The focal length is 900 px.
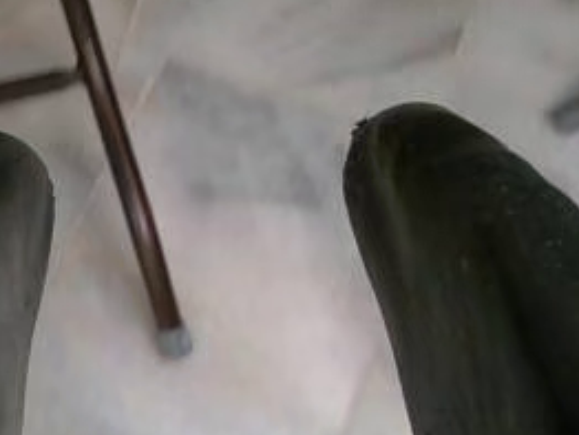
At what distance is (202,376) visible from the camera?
2.317 feet

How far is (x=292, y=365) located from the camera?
2.350ft

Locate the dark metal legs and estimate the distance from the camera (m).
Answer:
(80, 16), 0.647 m

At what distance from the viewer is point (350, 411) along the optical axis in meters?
0.70

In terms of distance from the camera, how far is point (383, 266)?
0.307 ft

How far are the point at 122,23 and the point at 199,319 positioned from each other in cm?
30.8

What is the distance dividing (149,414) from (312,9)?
16.33 inches

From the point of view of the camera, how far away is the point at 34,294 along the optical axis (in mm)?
89

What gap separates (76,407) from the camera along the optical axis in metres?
0.69

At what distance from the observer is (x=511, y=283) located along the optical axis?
6.9cm

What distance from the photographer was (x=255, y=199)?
30.63 inches

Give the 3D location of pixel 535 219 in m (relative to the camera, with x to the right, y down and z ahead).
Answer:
(0.019, 0.000, 0.072)

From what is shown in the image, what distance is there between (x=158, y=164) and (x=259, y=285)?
146 mm

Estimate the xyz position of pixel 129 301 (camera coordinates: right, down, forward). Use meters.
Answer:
(-0.135, 0.070, 0.727)
